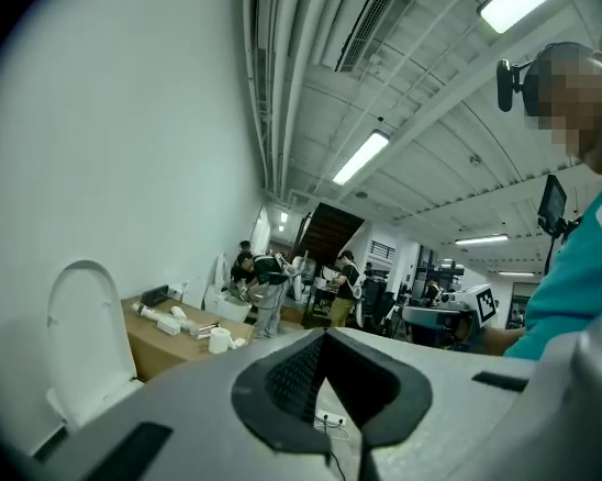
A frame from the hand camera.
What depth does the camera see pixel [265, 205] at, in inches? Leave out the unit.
178.0
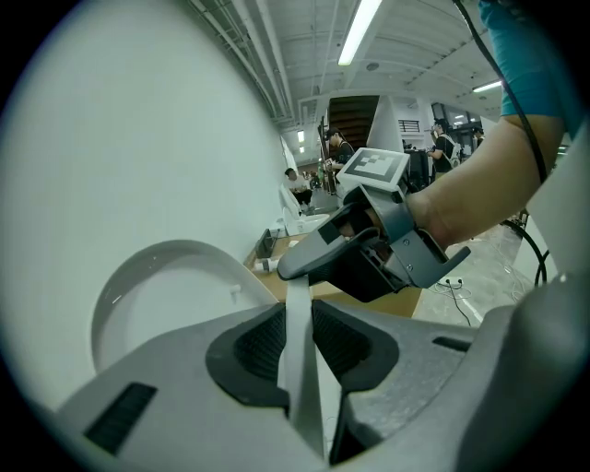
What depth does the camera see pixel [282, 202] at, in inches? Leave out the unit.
82.6
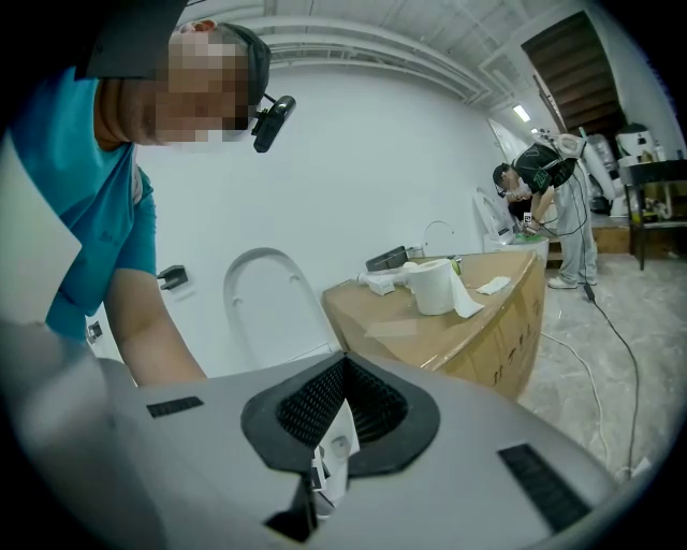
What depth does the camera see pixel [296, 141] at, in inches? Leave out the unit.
34.5
